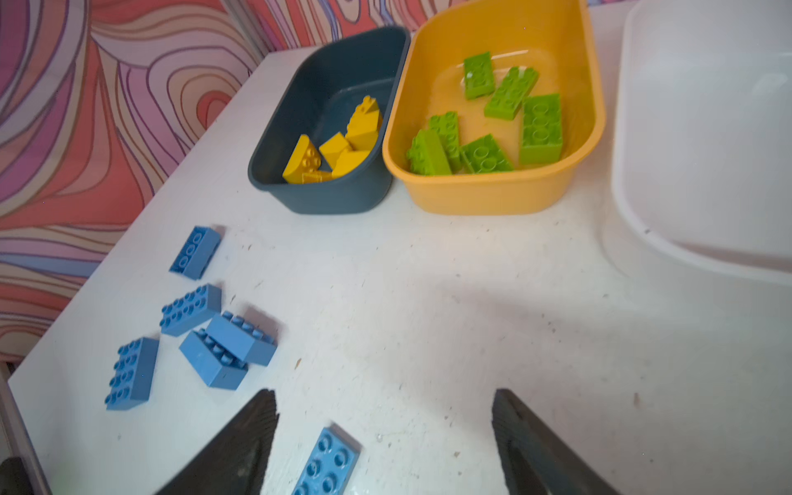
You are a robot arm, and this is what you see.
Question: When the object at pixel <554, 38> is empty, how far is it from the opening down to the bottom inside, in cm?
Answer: 6.4 centimetres

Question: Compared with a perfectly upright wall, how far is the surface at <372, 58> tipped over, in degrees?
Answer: 11 degrees

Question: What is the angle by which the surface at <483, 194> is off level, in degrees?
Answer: 80 degrees

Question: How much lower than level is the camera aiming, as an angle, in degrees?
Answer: 56 degrees

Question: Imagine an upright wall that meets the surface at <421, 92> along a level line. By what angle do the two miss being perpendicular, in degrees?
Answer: 80 degrees

